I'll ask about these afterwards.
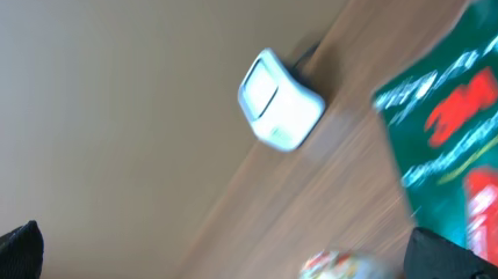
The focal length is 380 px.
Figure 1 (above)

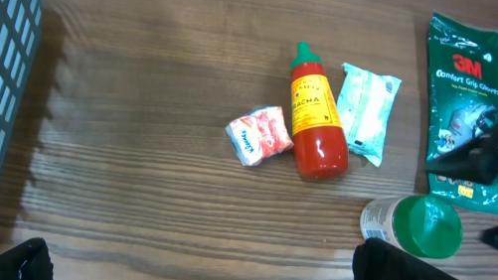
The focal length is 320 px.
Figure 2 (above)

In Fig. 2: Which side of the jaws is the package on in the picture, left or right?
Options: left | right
right

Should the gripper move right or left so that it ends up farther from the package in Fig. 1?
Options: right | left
left

